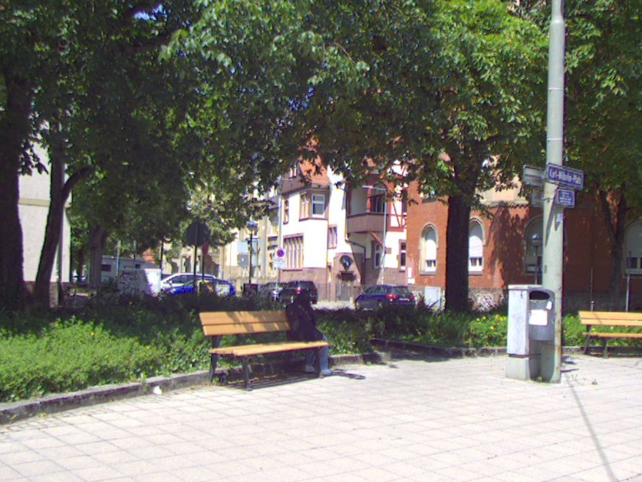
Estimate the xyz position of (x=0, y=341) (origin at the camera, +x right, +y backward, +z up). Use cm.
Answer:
(-337, -770, -101)

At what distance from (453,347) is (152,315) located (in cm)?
562

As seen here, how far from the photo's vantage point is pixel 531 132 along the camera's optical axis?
14.7 m

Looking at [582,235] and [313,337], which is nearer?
[313,337]

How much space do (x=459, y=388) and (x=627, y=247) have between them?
99.0 ft

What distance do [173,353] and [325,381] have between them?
1.88 meters

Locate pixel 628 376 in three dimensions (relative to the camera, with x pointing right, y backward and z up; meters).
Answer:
(4.60, -11.78, -1.98)

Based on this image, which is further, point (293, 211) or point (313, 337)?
point (293, 211)

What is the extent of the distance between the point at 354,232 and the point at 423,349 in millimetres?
44413

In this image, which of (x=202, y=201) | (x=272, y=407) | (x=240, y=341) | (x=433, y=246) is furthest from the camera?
(x=202, y=201)

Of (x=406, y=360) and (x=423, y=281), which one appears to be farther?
(x=423, y=281)

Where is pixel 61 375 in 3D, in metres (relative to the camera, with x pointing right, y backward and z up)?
(-2.46, -6.99, -1.23)

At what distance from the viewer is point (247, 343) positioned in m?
8.93

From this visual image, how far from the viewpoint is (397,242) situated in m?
56.0

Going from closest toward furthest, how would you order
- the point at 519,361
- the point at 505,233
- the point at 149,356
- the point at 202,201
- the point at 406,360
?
the point at 149,356, the point at 519,361, the point at 406,360, the point at 505,233, the point at 202,201

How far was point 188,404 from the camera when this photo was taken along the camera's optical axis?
7.26 m

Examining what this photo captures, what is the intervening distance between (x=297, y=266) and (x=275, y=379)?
2122 inches

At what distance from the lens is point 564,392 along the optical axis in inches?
387

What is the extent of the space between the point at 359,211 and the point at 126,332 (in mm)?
50419

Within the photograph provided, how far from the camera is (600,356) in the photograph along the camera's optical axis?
1455 centimetres

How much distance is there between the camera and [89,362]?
7.54 metres

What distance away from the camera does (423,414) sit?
25.3 ft

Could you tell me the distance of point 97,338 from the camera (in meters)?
8.26
